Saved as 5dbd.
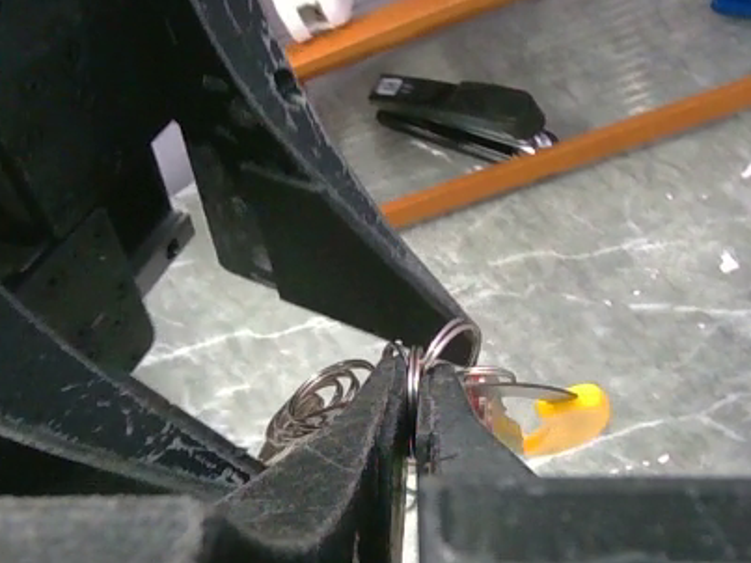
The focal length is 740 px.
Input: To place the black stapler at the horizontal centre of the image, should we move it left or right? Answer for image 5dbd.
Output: left
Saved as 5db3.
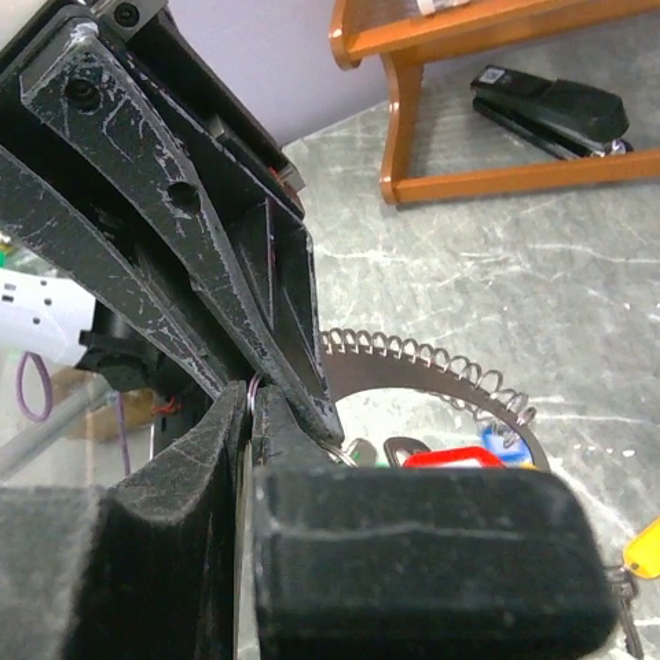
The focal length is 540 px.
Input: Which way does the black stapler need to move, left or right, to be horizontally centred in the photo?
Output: left
